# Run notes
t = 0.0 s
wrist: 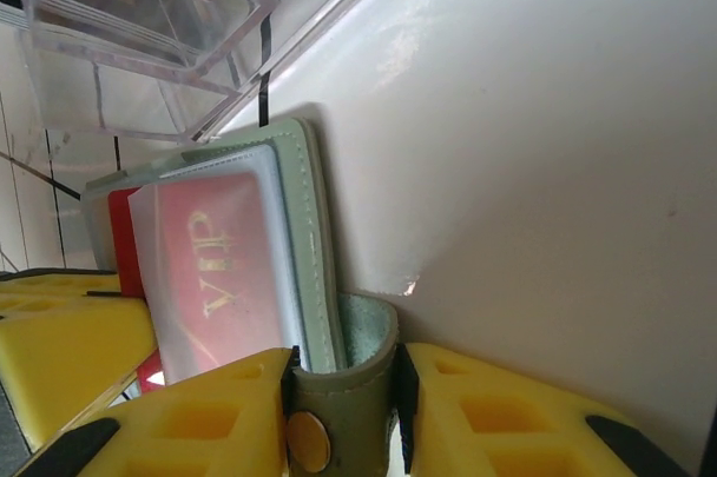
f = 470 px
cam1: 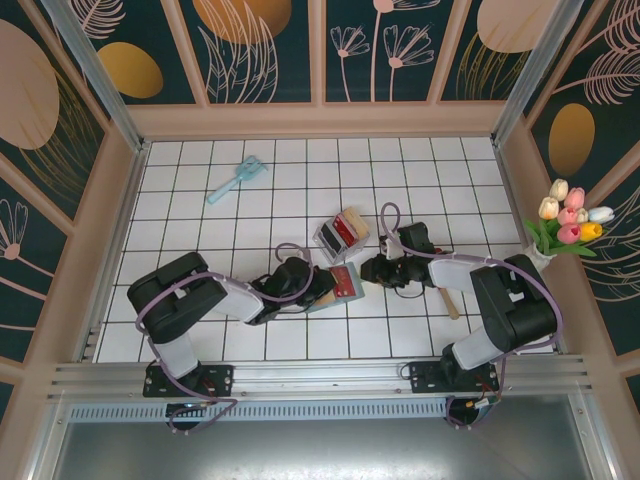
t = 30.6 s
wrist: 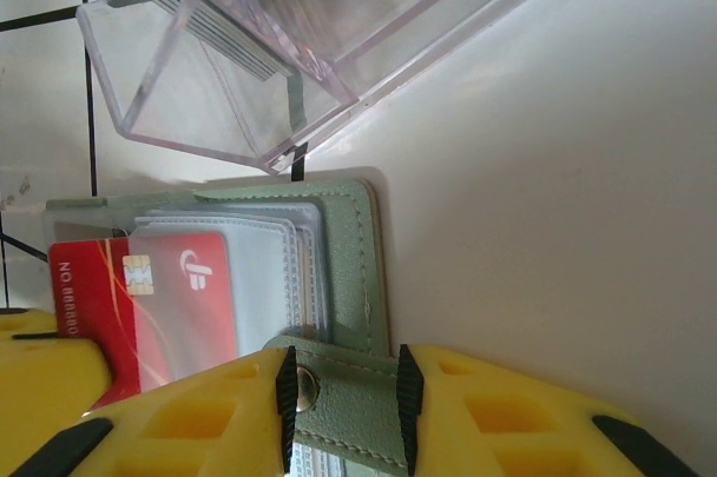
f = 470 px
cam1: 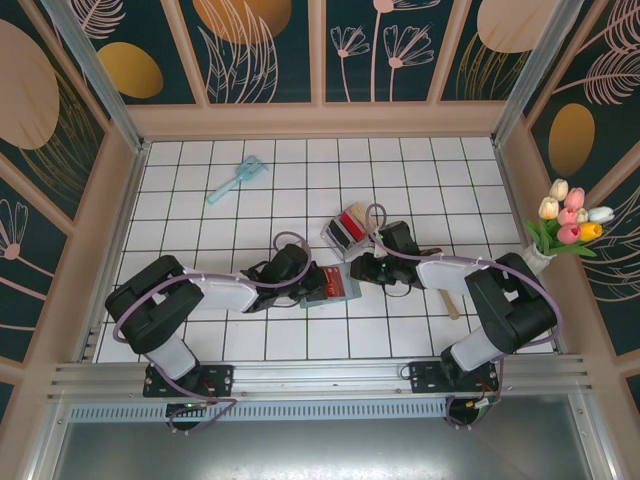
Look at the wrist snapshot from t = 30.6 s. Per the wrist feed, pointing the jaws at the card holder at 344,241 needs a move up.
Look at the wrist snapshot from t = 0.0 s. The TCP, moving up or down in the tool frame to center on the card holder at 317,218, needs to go 0.9 inches up.
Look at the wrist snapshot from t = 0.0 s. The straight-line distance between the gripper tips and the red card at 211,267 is 2.0 inches.
